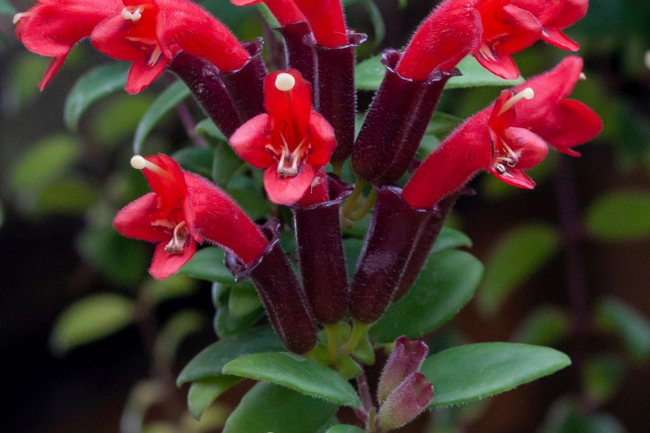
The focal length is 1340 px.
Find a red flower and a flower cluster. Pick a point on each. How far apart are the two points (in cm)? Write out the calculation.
Red flower: pixel (162, 33), depth ≈ 21.2 cm
Flower cluster: pixel (322, 114), depth ≈ 23.0 cm
Gap in the image plane ≈ 2.7 cm
Depth gap = 23.0 - 21.2 = 1.8 cm
Straight-line distance = √(gap in the image plane² + depth gap²) = √(2.7² + 1.8²) = 3.2 cm
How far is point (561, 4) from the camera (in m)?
0.23
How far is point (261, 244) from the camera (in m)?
0.22
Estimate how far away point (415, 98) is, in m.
0.23
